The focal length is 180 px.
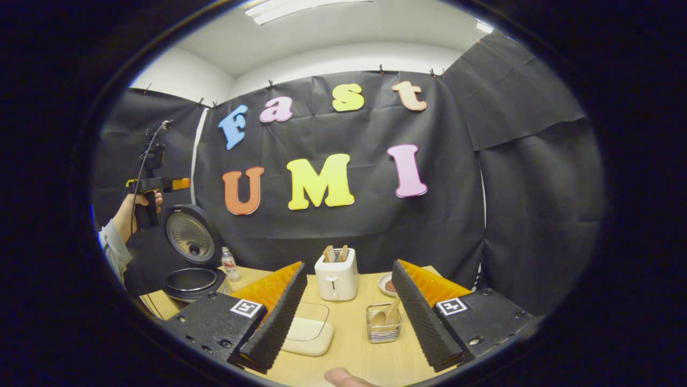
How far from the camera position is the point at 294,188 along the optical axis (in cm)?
91.2

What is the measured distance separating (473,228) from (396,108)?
92.0cm

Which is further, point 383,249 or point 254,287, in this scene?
point 383,249

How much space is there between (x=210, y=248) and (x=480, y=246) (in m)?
1.398

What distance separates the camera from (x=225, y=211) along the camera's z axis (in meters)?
0.873

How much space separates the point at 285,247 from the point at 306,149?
0.636 m

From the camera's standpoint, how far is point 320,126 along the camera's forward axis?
934 millimetres

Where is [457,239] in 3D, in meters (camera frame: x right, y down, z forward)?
(0.612, 0.264, 0.772)

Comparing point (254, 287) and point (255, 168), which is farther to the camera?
point (255, 168)

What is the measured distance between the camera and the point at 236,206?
34.84 inches

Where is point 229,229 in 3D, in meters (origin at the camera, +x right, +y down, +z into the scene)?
(-0.706, 0.226, 0.870)

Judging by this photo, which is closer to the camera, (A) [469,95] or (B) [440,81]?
(A) [469,95]

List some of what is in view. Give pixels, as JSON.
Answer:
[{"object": "rice cooker", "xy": [193, 264]}]

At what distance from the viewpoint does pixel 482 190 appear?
29.91 inches

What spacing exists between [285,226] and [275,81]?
1213 mm

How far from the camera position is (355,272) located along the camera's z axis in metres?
0.605

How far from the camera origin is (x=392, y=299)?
1.580 ft

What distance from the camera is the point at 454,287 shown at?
0.083m
